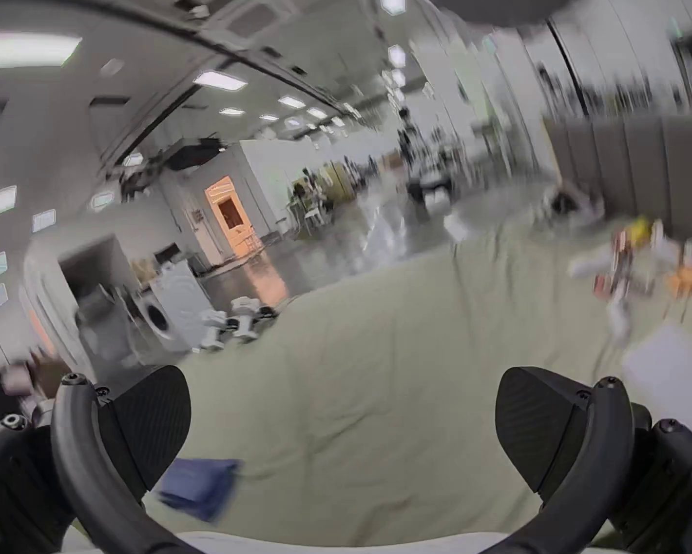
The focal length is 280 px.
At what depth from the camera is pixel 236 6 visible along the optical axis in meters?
1.91

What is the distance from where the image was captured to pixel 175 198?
676.1 centimetres

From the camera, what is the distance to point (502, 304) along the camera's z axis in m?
0.64

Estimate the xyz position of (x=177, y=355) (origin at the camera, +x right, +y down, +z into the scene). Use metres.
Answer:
(-1.982, 0.989, 2.855)

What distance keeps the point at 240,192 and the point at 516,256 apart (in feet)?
24.91

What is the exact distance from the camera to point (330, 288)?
1300 mm

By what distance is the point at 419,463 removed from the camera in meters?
0.40

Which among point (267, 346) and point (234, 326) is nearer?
point (267, 346)

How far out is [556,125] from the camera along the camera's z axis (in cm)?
77.9

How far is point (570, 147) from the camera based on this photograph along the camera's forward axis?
0.76 m

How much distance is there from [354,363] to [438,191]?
333.1 centimetres

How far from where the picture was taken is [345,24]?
514.4cm

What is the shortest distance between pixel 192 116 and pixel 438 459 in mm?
8757

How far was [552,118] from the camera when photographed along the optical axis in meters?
0.79

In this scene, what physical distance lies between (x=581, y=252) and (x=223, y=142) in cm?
841.5

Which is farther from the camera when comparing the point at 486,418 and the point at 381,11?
the point at 381,11

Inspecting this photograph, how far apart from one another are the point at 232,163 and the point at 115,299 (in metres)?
6.59

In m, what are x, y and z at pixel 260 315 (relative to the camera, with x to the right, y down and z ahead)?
(-0.402, 0.189, 1.270)

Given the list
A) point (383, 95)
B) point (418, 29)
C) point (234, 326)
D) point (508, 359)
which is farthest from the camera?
point (383, 95)

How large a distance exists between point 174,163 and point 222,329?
270.44 inches

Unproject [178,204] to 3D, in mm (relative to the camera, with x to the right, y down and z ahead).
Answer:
(-4813, -1950, 6817)

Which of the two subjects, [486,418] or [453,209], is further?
[453,209]

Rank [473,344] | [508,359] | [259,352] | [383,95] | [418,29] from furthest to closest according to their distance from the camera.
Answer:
[383,95]
[418,29]
[259,352]
[473,344]
[508,359]
